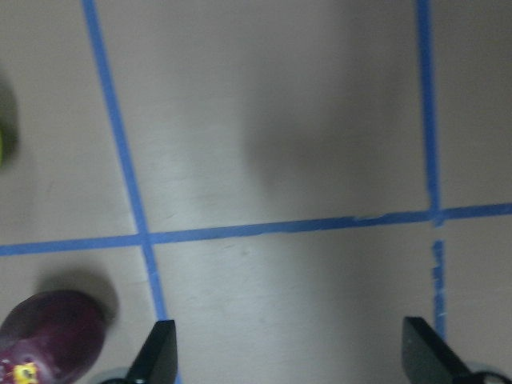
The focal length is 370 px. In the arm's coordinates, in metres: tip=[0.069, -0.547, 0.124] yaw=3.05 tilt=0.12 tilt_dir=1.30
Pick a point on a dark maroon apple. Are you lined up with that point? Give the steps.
Dark maroon apple: pixel (52, 335)
Spot straight below the gripper: (278, 228)
Error right in the picture ≈ -0.162 m
Error up in the picture ≈ -0.062 m
Picture right, in the arm's axes = (cos(yaw), sin(yaw)) = (cos(3.05), sin(3.05)) = (-0.996, 0.091)
Picture up, in the arm's axes = (-sin(yaw), cos(yaw)) = (-0.091, -0.996)
Move = error right × picture right + error up × picture up = -0.162 × (-0.996, 0.091) + (-0.062) × (-0.091, -0.996) = (0.167, 0.047) m
Goal = tip + move = (0.069, -0.547) + (0.167, 0.047) = (0.236, -0.500) m
Distance to move = √(0.167² + 0.047²) = 0.173 m
Lined up (within 0.02 m)? 0.173 ≥ 0.02, so no
